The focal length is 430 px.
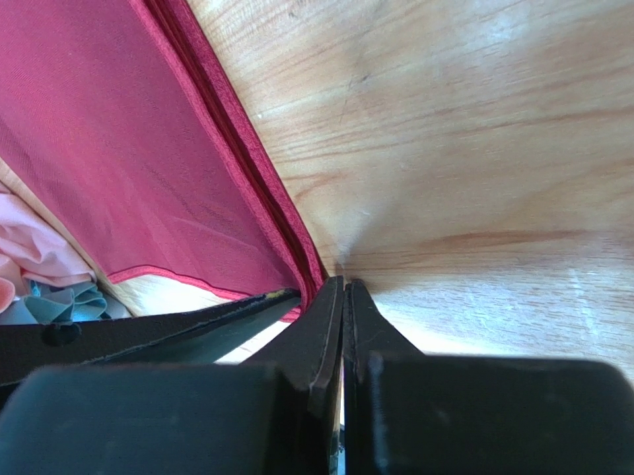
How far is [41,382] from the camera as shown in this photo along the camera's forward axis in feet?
0.116

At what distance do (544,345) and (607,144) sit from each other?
0.205 ft

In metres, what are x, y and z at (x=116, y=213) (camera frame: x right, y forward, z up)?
(-0.121, 0.265, 0.015)

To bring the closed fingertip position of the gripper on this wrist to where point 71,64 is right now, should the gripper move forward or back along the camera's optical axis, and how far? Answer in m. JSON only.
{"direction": "forward", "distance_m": 0.027}

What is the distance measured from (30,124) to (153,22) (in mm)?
179

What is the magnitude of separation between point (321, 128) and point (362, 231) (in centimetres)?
3.5

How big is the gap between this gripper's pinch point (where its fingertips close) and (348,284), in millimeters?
2

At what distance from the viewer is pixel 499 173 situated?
8.4 centimetres

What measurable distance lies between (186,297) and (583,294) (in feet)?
0.834

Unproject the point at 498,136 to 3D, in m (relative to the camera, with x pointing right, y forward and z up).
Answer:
(0.035, 0.079, 0.019)

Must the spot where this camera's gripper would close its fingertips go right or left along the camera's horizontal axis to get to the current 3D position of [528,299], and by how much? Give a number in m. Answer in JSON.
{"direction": "right", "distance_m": 0.044}

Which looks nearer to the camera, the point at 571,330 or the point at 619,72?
the point at 619,72

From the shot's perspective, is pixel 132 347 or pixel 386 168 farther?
pixel 132 347

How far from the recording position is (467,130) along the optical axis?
0.271ft

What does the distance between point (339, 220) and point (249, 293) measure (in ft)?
0.314

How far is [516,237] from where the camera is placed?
0.092 m

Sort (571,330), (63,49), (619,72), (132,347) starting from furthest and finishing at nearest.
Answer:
(63,49) > (132,347) > (571,330) > (619,72)

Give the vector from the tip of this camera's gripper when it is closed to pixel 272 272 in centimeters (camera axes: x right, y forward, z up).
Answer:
(-2.7, 3.1, 0.2)

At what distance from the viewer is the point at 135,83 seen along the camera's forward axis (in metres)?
0.153

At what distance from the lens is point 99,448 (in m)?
0.031

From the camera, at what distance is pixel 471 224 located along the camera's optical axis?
98 millimetres

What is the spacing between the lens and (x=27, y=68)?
0.209 meters

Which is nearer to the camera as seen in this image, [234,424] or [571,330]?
[234,424]

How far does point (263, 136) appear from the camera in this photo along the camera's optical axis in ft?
0.419

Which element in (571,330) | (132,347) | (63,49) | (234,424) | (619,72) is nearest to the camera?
(234,424)

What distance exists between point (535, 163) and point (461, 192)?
19 millimetres

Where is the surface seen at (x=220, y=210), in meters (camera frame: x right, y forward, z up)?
(-0.038, 0.174, 0.011)
